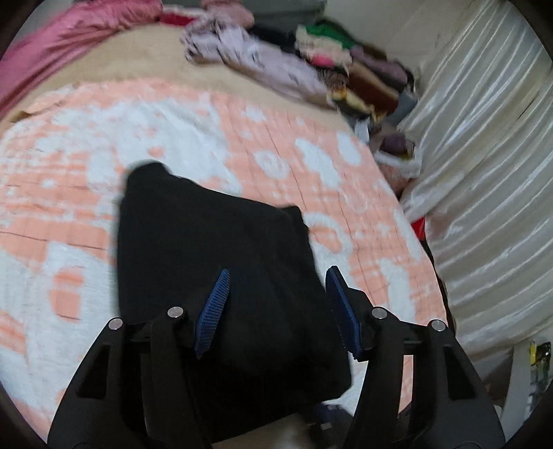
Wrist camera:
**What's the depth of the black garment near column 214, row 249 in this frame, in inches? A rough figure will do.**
About 8 in from the camera.

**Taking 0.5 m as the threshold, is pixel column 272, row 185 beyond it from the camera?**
nope

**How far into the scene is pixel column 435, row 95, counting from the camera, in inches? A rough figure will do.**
The depth is 44 in.

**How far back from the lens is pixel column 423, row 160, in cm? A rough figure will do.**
I'd say 129 cm.

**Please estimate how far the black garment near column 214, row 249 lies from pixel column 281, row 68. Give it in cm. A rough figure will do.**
71 cm or so.

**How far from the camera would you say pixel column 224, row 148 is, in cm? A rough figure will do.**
It's roughly 32 cm from the lens.

